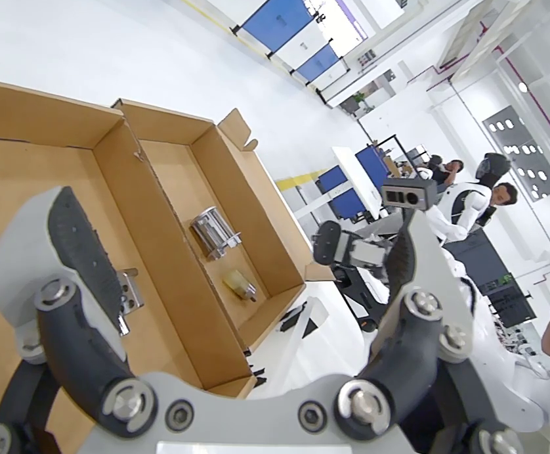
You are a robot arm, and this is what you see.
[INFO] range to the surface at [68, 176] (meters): 0.31
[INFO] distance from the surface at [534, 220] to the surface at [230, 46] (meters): 6.75
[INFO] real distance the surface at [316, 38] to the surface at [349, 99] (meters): 2.11
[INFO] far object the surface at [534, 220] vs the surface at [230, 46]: surface at [534, 220]
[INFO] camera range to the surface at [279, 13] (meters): 3.91
